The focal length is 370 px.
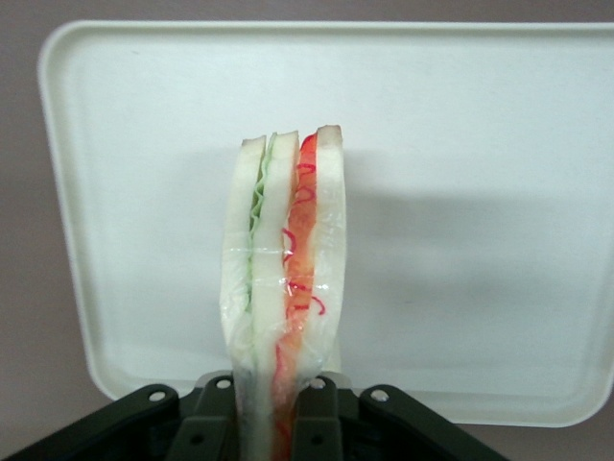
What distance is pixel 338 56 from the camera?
0.22m

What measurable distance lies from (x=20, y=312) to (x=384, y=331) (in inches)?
10.79

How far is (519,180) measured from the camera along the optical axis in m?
0.23

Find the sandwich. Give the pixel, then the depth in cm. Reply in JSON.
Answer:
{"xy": [284, 288], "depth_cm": 11.8}

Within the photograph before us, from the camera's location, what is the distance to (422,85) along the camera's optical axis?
22.2 centimetres

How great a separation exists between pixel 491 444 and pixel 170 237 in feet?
0.96

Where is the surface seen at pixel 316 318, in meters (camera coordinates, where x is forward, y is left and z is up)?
(0.115, -0.002, -0.026)

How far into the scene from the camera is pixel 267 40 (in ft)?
0.72

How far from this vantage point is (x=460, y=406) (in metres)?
0.28

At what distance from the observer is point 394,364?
27.6cm

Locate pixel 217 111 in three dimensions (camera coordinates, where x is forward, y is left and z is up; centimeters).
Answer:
(23.3, 5.8, 7.8)

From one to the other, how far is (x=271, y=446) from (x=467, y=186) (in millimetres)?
195

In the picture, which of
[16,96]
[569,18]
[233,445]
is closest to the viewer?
[233,445]

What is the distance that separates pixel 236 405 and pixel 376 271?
0.16 m

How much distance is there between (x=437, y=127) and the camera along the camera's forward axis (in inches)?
8.99

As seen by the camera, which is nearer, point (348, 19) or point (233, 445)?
point (233, 445)

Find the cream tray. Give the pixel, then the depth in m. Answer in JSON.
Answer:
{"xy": [479, 192], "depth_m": 0.238}

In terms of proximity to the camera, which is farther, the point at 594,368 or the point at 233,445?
the point at 594,368

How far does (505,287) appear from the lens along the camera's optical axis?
255mm
